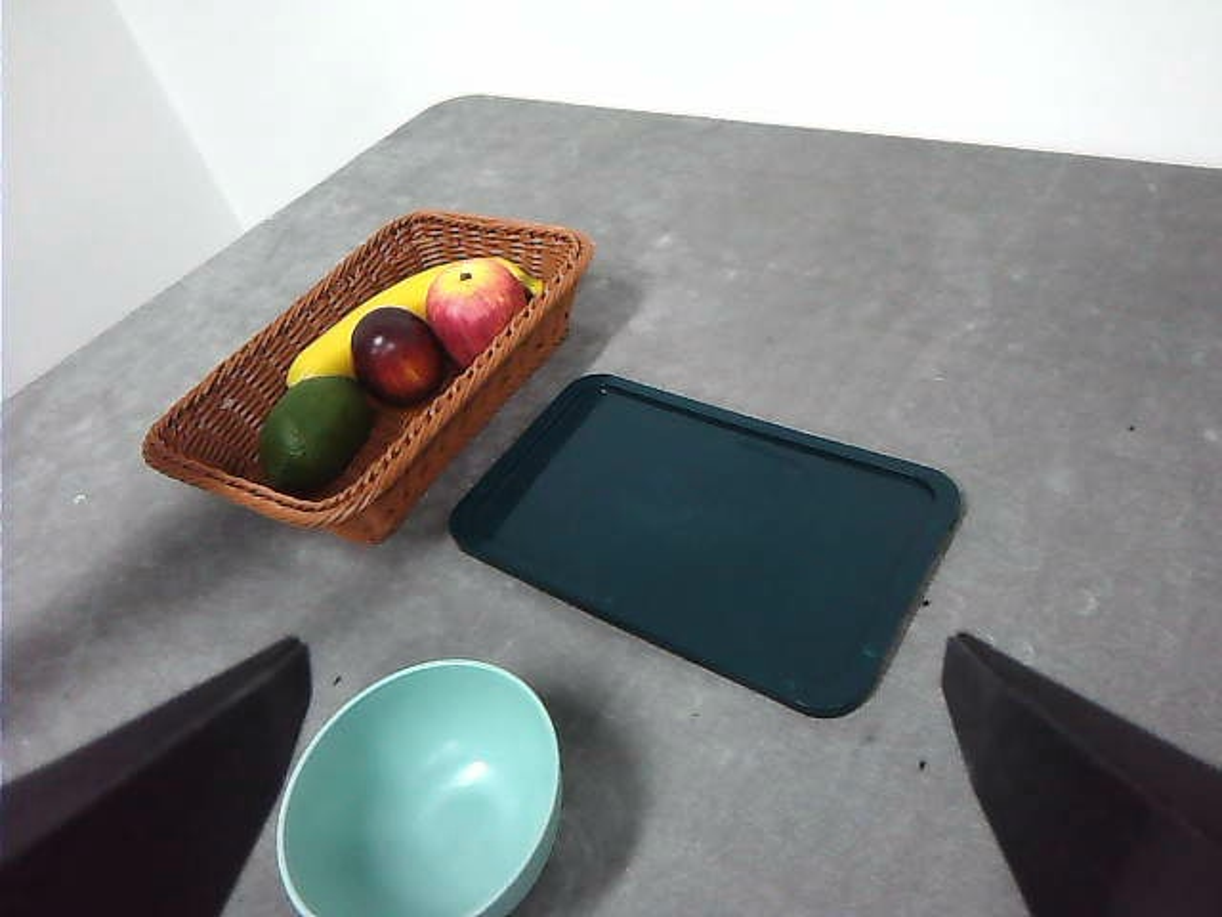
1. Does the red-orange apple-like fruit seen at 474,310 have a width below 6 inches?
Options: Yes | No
Yes
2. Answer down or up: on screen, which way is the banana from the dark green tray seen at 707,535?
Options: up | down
up
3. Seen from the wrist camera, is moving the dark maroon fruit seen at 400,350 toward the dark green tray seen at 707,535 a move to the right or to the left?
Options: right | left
right
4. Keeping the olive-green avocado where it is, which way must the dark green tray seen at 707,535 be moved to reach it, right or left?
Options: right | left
left
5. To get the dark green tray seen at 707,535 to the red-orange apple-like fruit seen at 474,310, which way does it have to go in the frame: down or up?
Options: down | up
up
